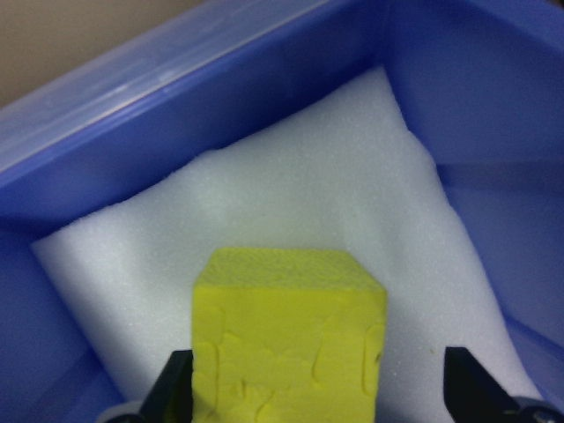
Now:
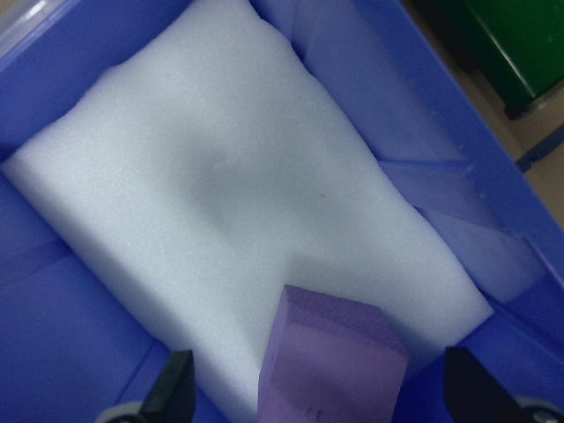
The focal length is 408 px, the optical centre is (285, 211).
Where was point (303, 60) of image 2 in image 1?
[446, 187]
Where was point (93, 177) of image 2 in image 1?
[152, 281]
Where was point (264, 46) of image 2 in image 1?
[404, 162]
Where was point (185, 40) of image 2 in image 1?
[309, 135]
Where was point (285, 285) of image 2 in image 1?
out of view
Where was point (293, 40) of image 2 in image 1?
[451, 170]
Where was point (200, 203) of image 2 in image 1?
hidden
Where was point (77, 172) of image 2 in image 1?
[133, 270]
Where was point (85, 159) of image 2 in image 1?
[147, 256]
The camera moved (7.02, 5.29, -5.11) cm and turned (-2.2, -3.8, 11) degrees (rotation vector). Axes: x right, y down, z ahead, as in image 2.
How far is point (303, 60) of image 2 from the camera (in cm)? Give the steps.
In image 1: (446, 187)
Lens distortion: small
Corrected for the turn = (446, 187) rotated by (2.2, 3.8, -11) degrees = (469, 136)
Shift in x = 469 - 303 = 166 px
Pixels from centre = 469 - 285 = 184 px
Depth = (focal length * move right - pixels from centre * move ahead) / shift = (408 * 7.02 - 184 * (-5.11)) / 166 = (2864.16 - (-940.24)) / 166 = 3804.4 / 166 = 22.9 cm
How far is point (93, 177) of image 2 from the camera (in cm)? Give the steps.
In image 1: (152, 281)
Lens distortion: small
Corrected for the turn = (152, 281) rotated by (2.2, 3.8, -11) degrees = (196, 285)
Shift in y = 285 - 177 = 108 px
Pixels from centre = 285 - 211 = 74 px
Depth = (focal length * move down - pixels from centre * move ahead) / shift = (408 * 5.29 - 74 * (-5.11)) / 108 = (2158.32 - (-378.14)) / 108 = 2536.46 / 108 = 23.5 cm
